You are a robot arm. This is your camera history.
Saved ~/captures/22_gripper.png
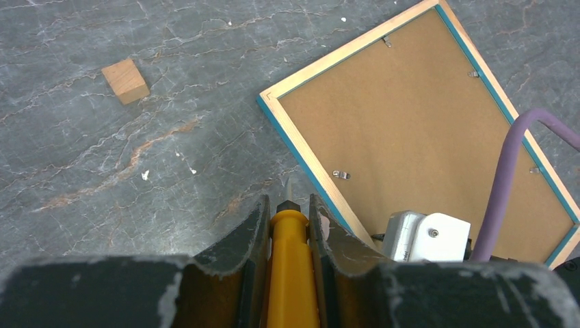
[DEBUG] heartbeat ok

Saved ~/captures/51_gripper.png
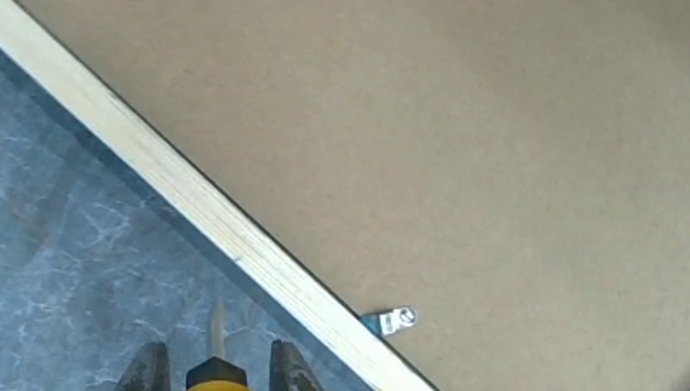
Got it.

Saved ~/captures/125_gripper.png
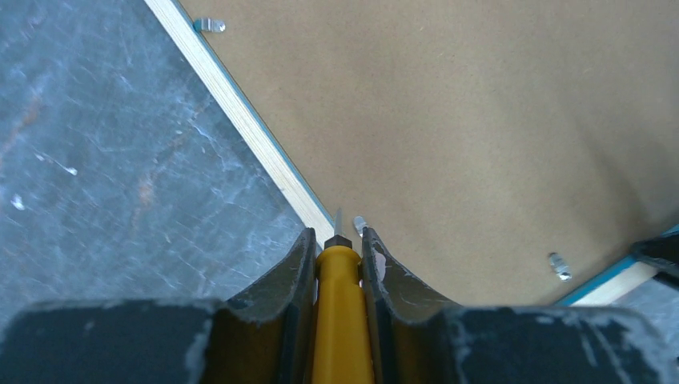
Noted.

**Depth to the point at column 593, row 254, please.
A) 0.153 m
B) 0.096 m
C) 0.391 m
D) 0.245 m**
D

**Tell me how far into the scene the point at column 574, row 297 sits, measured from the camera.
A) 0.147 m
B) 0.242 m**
B

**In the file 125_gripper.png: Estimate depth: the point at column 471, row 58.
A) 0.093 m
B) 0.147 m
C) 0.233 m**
C

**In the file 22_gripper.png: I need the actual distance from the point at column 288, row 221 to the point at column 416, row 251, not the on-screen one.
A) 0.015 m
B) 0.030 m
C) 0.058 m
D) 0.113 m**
D

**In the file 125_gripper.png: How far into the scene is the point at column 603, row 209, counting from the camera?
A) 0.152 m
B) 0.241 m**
B

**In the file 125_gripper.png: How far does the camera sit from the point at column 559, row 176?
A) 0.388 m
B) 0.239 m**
B

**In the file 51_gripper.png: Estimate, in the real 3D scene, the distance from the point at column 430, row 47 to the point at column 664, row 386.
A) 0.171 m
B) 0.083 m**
A

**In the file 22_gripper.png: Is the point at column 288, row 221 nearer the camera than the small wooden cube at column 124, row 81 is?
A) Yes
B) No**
A

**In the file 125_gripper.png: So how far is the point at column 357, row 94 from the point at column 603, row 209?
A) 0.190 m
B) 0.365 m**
A

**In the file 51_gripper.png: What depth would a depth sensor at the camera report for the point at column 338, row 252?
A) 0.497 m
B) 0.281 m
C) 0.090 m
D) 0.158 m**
B

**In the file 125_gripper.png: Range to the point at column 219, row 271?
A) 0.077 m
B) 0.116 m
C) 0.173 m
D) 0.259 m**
D

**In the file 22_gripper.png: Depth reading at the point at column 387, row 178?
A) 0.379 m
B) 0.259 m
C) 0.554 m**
A

